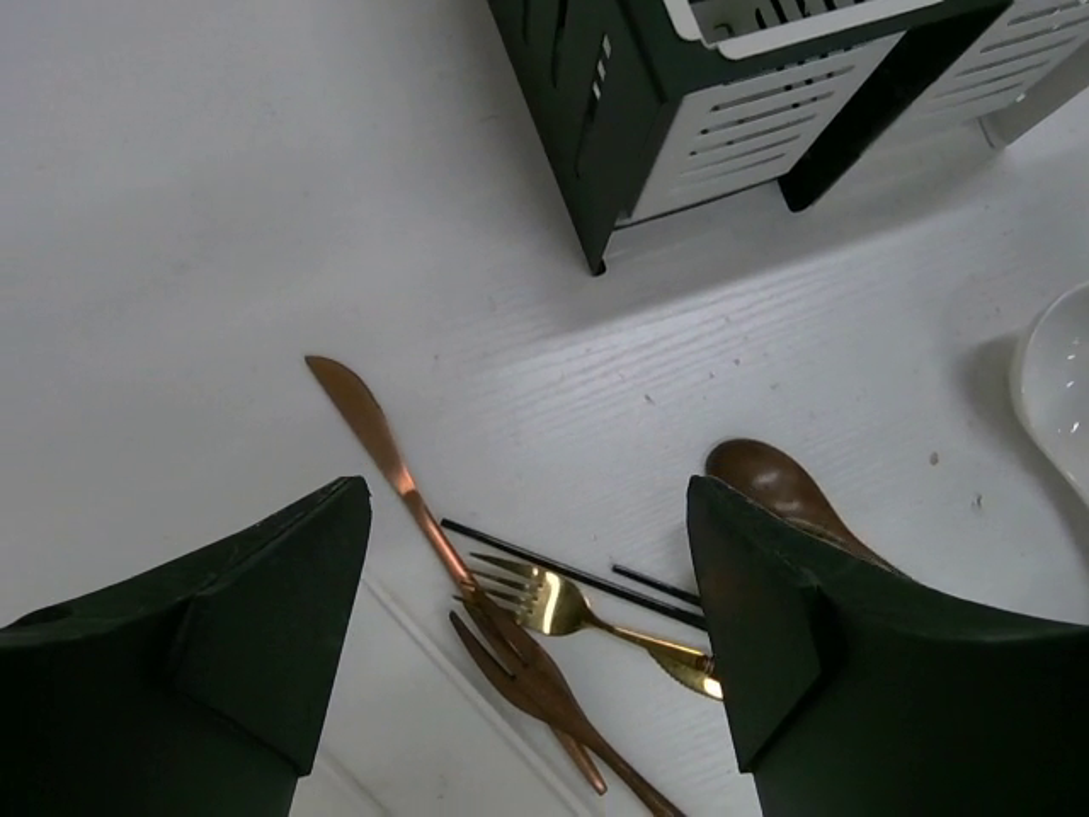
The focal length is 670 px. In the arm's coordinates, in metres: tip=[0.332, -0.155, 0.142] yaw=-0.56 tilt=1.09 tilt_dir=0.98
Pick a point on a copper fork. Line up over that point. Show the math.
Copper fork: at (519, 671)
Going straight down, the gripper lands at: (514, 519)
Offset right in the image ≈ 0.003 m
Offset up in the image ≈ -0.059 m
Image right, in the arm's axes = (cos(yaw), sin(yaw)) = (cos(-0.56), sin(-0.56)) = (0.847, -0.531)
Image up, in the arm's axes = (-sin(yaw), cos(yaw)) = (0.531, 0.847)
Move = offset right × image right + offset up × image up = 0.003 × (0.847, -0.531) + (-0.059) × (0.531, 0.847) = (-0.029, -0.052) m
New position = tip + move = (0.332, -0.155) + (-0.029, -0.052) = (0.303, -0.207) m
Distance to move = √((-0.029)² + (-0.052)²) = 0.060 m
Lined up already (within 0.02 m)? 0.060 ≥ 0.02, so no
